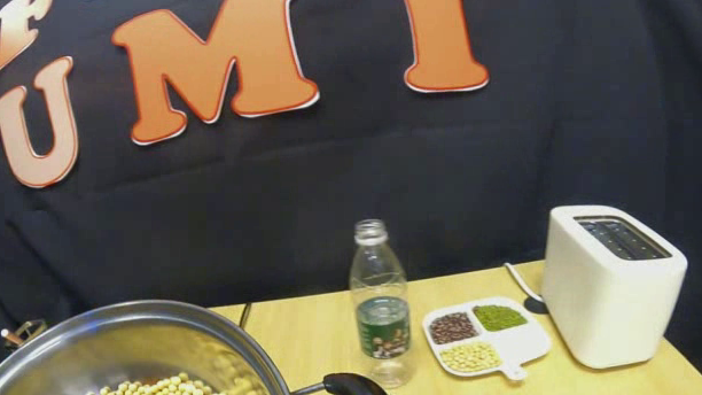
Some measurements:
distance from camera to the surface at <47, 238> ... 603 millimeters
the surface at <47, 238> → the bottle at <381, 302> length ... 746 millimeters
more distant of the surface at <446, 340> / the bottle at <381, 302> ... The surface at <446, 340>
